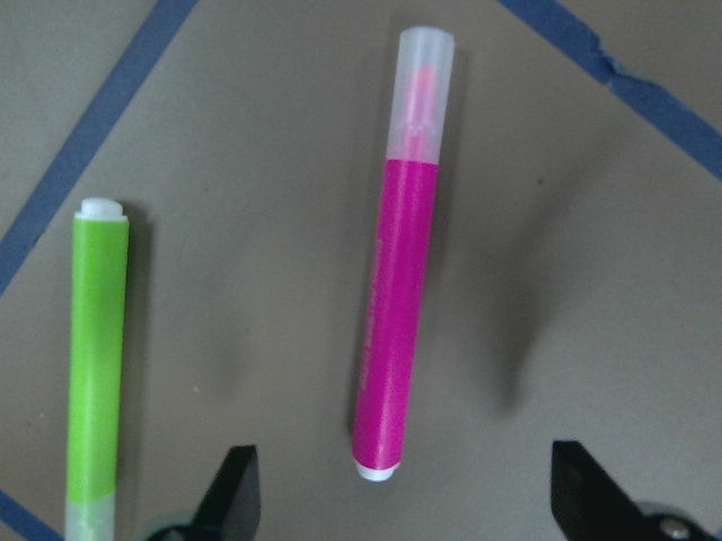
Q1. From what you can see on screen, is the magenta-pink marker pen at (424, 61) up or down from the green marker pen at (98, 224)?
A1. up

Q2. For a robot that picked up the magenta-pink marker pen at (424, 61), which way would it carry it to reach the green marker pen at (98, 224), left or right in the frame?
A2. left

